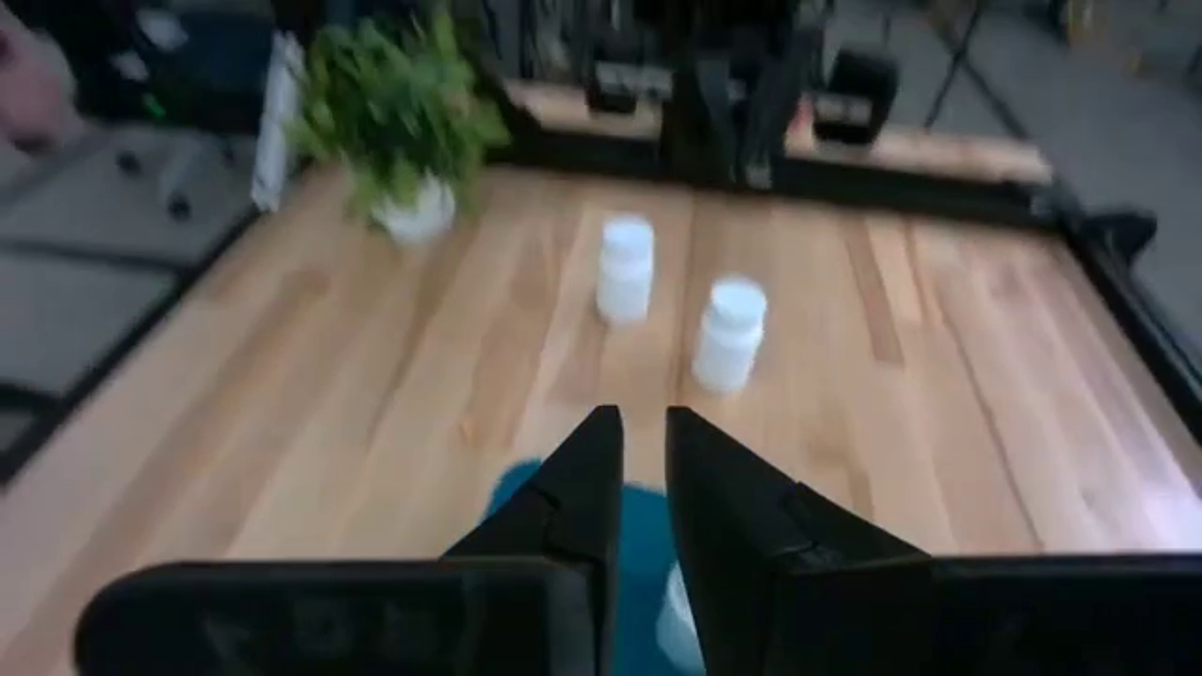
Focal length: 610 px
What distance is there between the small green plant located at 395,119 and the bottle located at 733,320? Answer: Around 27.8 centimetres, point to point.
Teleop here, how wide is the bottle located at 733,320 so I can set the jaws? Answer: I'd estimate 3.8 centimetres.
Along its longest axis, how long is the bottle located at 733,320? Answer: Best guess, 8.0 centimetres.
